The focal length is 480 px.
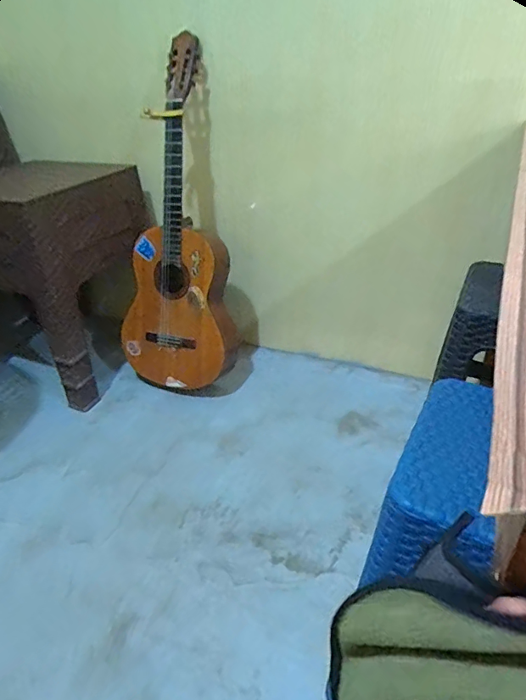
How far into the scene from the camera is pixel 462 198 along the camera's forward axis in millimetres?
1381

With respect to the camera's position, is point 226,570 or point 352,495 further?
point 352,495

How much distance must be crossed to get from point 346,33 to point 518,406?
1.555 meters

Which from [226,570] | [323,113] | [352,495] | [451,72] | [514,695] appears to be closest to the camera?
[514,695]

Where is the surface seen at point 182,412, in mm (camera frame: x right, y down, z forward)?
(-231, 180, 1376)

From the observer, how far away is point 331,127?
1.533 m

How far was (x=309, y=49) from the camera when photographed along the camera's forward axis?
1467 mm

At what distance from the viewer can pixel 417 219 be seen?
145.4 centimetres

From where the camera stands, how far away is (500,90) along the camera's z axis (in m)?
1.213

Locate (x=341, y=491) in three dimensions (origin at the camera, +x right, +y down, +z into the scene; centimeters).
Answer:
(18.8, 34.0, 114.0)

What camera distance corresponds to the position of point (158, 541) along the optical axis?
1017mm

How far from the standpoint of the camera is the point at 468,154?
4.360 feet

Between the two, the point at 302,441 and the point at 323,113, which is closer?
the point at 302,441

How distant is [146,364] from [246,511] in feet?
1.984

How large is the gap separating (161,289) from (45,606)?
0.866 meters

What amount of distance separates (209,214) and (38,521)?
3.302 feet

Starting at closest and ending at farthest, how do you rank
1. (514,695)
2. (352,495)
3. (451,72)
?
(514,695), (352,495), (451,72)

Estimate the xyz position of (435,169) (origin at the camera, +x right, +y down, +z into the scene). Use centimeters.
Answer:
(50.2, -52.5, 138.7)

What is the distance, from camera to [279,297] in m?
1.664

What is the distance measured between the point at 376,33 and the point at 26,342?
1.474 m

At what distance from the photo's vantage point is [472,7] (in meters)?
1.152

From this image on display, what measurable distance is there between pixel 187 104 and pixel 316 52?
0.436m

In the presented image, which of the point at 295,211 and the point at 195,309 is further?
the point at 295,211
